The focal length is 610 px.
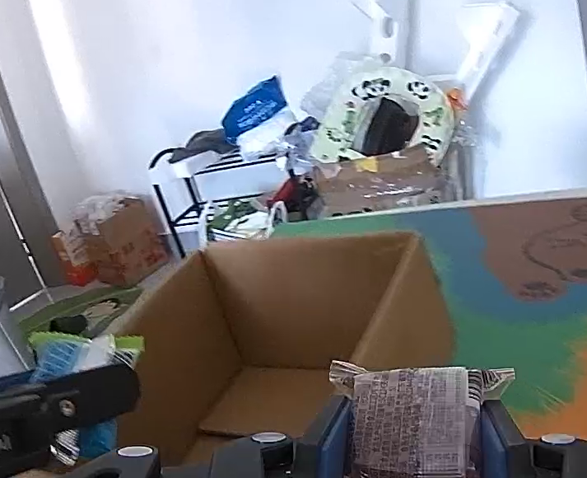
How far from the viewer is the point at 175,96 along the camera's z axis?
235.4 centimetres

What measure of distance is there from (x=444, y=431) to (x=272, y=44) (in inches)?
82.35

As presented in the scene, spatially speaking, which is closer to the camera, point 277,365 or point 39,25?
point 277,365

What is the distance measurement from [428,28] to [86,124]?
1.575 meters

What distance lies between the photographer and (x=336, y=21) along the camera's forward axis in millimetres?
1950

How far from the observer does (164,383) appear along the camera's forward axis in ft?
1.158

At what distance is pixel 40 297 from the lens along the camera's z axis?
110.92 inches

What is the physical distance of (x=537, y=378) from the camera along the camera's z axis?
0.337m

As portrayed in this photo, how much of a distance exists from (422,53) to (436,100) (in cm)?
33.1

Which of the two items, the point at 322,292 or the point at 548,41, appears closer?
the point at 322,292

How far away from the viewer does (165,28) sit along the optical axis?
7.328 feet

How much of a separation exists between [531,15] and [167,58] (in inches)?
53.11

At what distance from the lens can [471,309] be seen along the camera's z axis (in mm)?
425

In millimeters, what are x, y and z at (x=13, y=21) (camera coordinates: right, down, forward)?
(-1313, -973, 2481)

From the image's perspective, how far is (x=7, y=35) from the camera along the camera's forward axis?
2500mm

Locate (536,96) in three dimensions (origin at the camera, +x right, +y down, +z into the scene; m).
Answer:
(0.747, -0.458, 1.789)

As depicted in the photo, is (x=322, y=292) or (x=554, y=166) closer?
(x=322, y=292)
